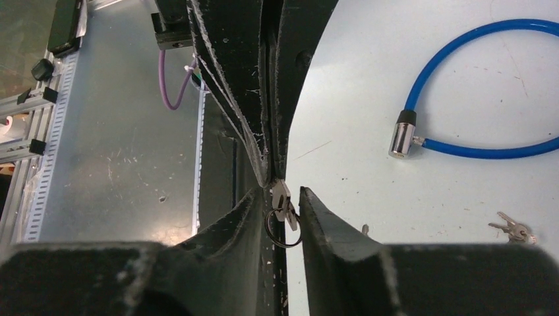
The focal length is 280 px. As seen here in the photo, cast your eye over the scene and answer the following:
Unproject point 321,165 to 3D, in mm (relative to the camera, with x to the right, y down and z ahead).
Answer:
(54, 9, 391)

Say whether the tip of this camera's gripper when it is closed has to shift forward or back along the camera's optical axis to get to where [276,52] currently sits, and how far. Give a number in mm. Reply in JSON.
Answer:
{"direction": "back", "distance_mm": 43}

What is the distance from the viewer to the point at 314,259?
89mm

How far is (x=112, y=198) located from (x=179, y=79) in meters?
0.243

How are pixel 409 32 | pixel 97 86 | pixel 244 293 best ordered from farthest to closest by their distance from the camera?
pixel 97 86 → pixel 409 32 → pixel 244 293

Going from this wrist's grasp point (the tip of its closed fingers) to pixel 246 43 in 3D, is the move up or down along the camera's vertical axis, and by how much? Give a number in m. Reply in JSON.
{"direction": "up", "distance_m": 0.057}

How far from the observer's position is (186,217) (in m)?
0.434

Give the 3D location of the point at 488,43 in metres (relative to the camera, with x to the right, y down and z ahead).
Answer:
(0.269, -0.150, 0.364)

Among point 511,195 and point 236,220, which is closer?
point 236,220

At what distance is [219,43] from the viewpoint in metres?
0.094

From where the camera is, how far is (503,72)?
0.349 meters

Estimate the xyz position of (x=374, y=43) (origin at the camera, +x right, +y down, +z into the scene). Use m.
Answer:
(0.137, -0.172, 0.417)

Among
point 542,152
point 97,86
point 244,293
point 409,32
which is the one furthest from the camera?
point 97,86

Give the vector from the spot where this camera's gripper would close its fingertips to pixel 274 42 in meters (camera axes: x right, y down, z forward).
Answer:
(-0.002, -0.059, -0.047)

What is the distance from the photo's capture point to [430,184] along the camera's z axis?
34.0 centimetres

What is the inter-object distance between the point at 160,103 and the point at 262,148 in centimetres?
44.8

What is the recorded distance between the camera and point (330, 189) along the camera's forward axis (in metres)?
0.378

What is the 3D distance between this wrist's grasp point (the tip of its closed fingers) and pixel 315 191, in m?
0.240

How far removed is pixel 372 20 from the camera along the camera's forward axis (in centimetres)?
42.9

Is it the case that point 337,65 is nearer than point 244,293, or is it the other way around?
point 244,293

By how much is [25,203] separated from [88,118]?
0.696 ft

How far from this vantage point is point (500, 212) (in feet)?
1.014

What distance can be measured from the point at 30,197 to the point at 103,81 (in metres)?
0.277

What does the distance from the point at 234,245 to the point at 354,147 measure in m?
0.331

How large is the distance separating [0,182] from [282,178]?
30.04 inches

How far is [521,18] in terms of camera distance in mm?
354

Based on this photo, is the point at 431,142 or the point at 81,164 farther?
the point at 81,164
